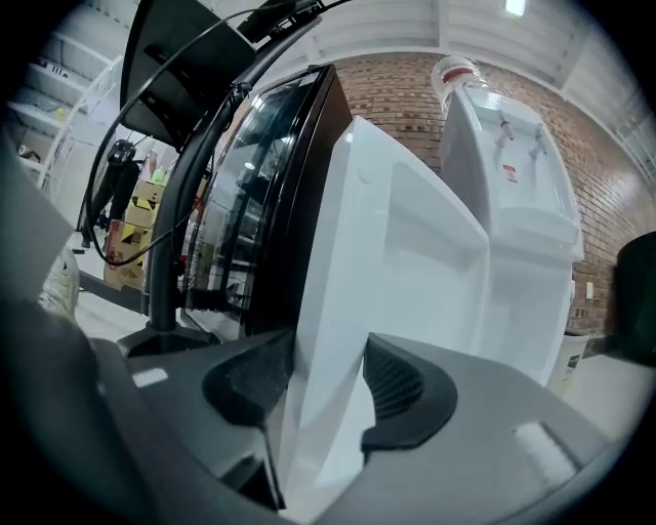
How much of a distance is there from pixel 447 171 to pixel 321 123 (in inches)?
16.65

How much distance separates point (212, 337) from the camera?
0.228 metres

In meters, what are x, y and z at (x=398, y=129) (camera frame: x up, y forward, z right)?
(0.686, 0.636, 0.369)

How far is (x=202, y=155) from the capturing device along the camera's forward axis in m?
0.193

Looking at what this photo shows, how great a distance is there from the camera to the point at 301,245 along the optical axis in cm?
37.4

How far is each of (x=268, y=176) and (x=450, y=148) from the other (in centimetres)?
53.2

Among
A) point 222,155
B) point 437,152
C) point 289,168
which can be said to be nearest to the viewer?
point 289,168

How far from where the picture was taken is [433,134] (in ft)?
1.868

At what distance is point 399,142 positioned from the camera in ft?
2.070

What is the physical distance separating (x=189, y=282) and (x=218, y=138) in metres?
0.416

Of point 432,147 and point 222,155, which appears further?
point 432,147

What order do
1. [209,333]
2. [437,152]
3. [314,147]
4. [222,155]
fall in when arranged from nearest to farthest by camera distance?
[209,333] → [314,147] → [222,155] → [437,152]

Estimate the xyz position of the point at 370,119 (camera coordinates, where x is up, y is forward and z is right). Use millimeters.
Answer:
(808, 698, 243)

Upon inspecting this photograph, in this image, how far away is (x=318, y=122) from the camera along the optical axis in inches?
13.80

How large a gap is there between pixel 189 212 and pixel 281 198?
17.0 cm

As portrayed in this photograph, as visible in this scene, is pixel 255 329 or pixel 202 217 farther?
pixel 202 217

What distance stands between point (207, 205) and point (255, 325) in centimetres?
41.4

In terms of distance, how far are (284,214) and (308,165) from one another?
153 mm

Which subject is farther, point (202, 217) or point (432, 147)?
point (432, 147)

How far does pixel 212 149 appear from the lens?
208mm

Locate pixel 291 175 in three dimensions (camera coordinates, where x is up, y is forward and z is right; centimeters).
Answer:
(17.9, 30.5, -7.9)

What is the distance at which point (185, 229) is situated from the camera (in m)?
0.198

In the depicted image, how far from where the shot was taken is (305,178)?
13.95 inches
